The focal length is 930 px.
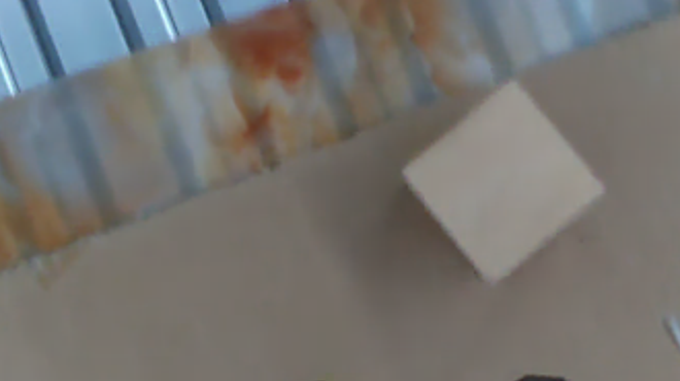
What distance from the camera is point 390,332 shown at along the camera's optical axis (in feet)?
1.431

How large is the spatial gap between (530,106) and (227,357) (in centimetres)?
18.5

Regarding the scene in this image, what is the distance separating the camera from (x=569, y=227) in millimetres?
428

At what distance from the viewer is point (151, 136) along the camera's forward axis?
45.4 centimetres

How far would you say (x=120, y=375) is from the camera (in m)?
0.448

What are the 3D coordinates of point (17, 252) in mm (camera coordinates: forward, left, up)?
(459, 151, -29)

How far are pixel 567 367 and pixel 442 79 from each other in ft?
0.485

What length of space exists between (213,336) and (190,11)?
0.155 m

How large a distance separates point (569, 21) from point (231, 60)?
0.163m

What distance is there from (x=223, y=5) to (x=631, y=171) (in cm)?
21.0

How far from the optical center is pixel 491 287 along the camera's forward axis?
16.99 inches

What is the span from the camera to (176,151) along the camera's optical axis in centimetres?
45.2

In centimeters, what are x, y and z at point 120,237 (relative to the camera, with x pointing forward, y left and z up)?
(45.0, 10.2, -2.2)

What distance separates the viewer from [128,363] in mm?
448

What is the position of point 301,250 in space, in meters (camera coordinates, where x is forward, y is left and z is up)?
(0.441, 0.018, -0.028)

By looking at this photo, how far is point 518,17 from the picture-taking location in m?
0.438

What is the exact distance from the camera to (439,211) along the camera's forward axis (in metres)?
0.374

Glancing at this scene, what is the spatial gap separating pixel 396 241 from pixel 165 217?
109mm
